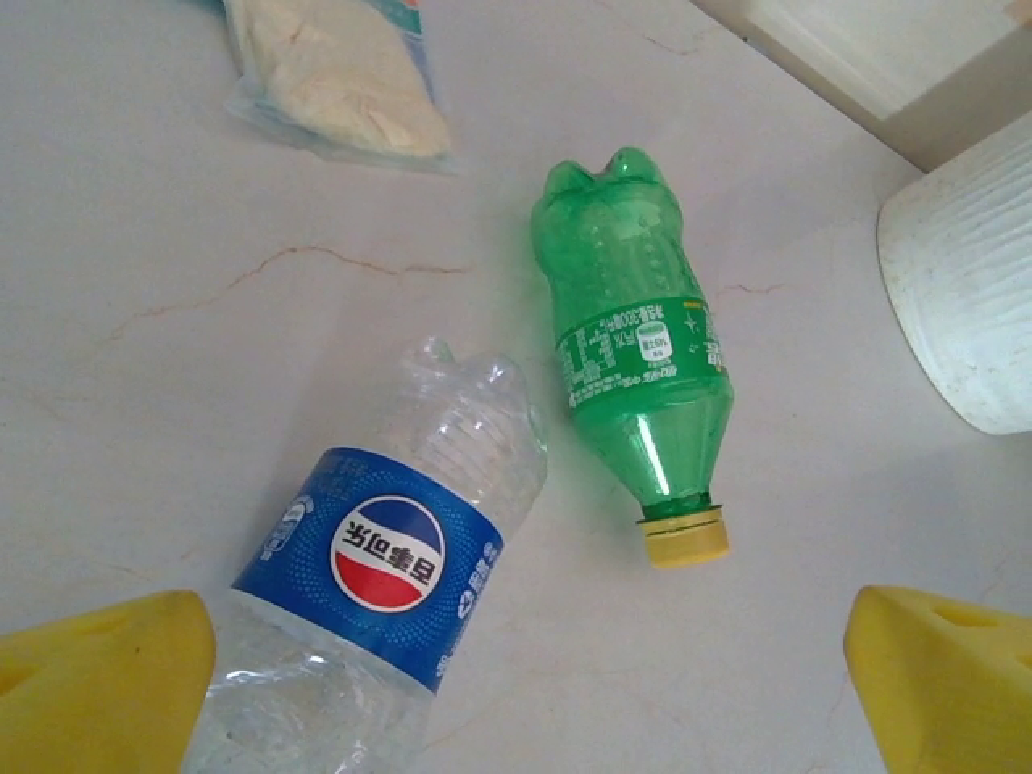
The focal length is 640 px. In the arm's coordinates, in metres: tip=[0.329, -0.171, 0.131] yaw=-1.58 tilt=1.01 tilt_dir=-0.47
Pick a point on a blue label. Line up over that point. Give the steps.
Blue label: at (379, 599)
Spot straight below the gripper: (375, 636)
Error right in the picture ~ 0.001 m
Error up in the picture ~ 0.007 m
Picture right, in the arm's axes = (cos(yaw), sin(yaw)) = (cos(-1.58), sin(-1.58)) = (-0.009, -1.000)
Picture up, in the arm's axes = (-sin(yaw), cos(yaw)) = (1.000, -0.009)
Move = error right * picture right + error up * picture up = 0.001 * (-0.009, -1.000) + 0.007 * (1.000, -0.009) = (0.007, -0.001) m
Goal = tip + move = (0.329, -0.171) + (0.007, -0.001) = (0.336, -0.172) m
Distance to move = sqrt(0.007**2 + (-0.001)**2) = 0.007 m
Lined up to begin with (within 0.02 m)? 0.007 < 0.02, so yes
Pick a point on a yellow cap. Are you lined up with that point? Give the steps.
Yellow cap: at (684, 539)
Spot straight below the gripper: (375, 636)
Error right in the picture ~ 0.120 m
Error up in the picture ~ 0.034 m
Picture right, in the arm's axes = (cos(yaw), sin(yaw)) = (cos(-1.58), sin(-1.58)) = (-0.009, -1.000)
Picture up, in the arm's axes = (-sin(yaw), cos(yaw)) = (1.000, -0.009)
Move = error right * picture right + error up * picture up = 0.120 * (-0.009, -1.000) + 0.034 * (1.000, -0.009) = (0.033, -0.120) m
Goal = tip + move = (0.329, -0.171) + (0.033, -0.120) = (0.362, -0.291) m
Distance to move = sqrt(0.033**2 + (-0.120)**2) = 0.124 m
Lined up (within 0.02 m)? 0.124 >= 0.02, so no
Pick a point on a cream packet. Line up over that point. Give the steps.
Cream packet: at (341, 73)
Spot straight below the gripper: (375, 636)
Error right in the picture ~ -0.017 m
Error up in the picture ~ 0.195 m
Picture right, in the arm's axes = (cos(yaw), sin(yaw)) = (cos(-1.58), sin(-1.58)) = (-0.009, -1.000)
Picture up, in the arm's axes = (-sin(yaw), cos(yaw)) = (1.000, -0.009)
Move = error right * picture right + error up * picture up = -0.017 * (-0.009, -1.000) + 0.195 * (1.000, -0.009) = (0.195, 0.015) m
Goal = tip + move = (0.329, -0.171) + (0.195, 0.015) = (0.524, -0.156) m
Distance to move = sqrt(0.195**2 + 0.015**2) = 0.196 m
Lined up to begin with (within 0.02 m)? 0.196 >= 0.02, so no
